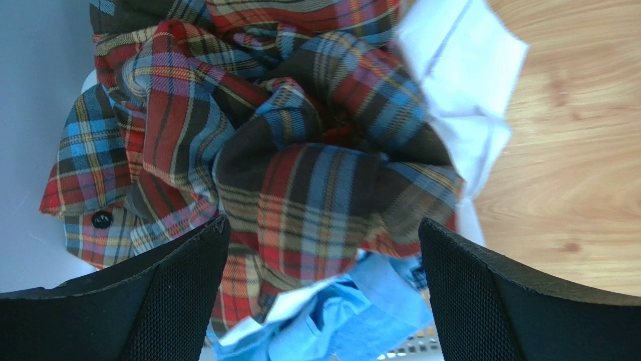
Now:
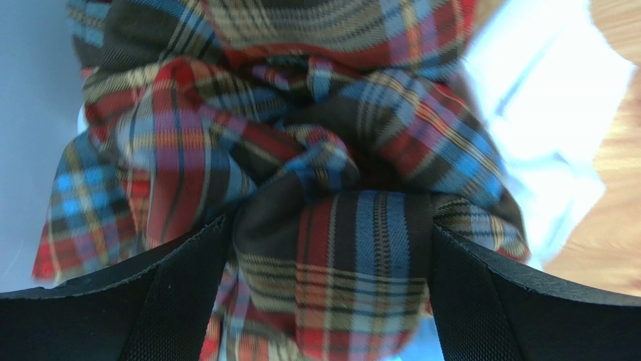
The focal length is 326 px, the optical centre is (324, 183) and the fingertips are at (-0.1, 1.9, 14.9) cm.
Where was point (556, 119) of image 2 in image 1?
[474, 81]
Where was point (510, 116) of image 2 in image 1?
[437, 76]
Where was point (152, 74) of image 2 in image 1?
[153, 31]
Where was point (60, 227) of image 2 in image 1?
[67, 166]
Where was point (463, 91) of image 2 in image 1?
[400, 57]
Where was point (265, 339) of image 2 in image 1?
[242, 254]
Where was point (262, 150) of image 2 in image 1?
[238, 96]
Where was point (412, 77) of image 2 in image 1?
[357, 39]
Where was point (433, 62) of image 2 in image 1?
[372, 29]
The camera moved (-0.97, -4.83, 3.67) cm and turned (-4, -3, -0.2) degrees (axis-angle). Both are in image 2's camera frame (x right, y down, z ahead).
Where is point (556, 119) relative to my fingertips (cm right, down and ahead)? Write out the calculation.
Match in image 1: (474, 81)
Lens distortion: small
Without the rotation = (474, 81) rotated by (4, 3, 0.2) degrees = (500, 53)
Parallax in y = 53 - 119 = -66 px
Pixels from centre = 53 - 183 = -130 px
Depth = (focal length · move down - pixels from centre · move ahead) / parallax = (326 · (-4.83) - (-130) · 3.67) / (-66) = (-1574.58 - (-477.1)) / (-66) = -1097.48 / (-66) = 16.6 cm
Right of the camera ≈ 12.0 cm
Down from the camera ≈ -3.3 cm
From the fingertips = (right, down, depth) - fingertips = (12.0, -3.3, 16.6) - (-0.1, 1.9, 14.9) = (12.1, -5.2, 1.7) cm
Would the fingertips close on that exact spot? no
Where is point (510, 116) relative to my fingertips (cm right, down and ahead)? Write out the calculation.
Match in image 1: (437, 76)
Lens distortion: small
Without the rotation = (437, 76) rotated by (4, 3, 0.2) degrees = (460, 48)
Parallax in y = 48 - 116 = -68 px
Pixels from centre = 48 - 183 = -135 px
Depth = (focal length · move down - pixels from centre · move ahead) / parallax = (326 · (-4.83) - (-135) · 3.67) / (-68) = (-1574.58 - (-495.45)) / (-68) = -1079.13 / (-68) = 15.9 cm
Right of the camera = (x - centre x) · depth / focal length = (510 - 324) · 15.9 / 326 = 9.1 cm
Down from the camera = (y - centre y) · depth / focal length = (116 - 183) · 15.9 / 326 = -3.3 cm
From the fingertips = (right, down, depth) - fingertips = (9.1, -3.3, 15.9) - (-0.1, 1.9, 14.9) = (9.2, -5.2, 1.0) cm
Would the fingertips close on that exact spot? no
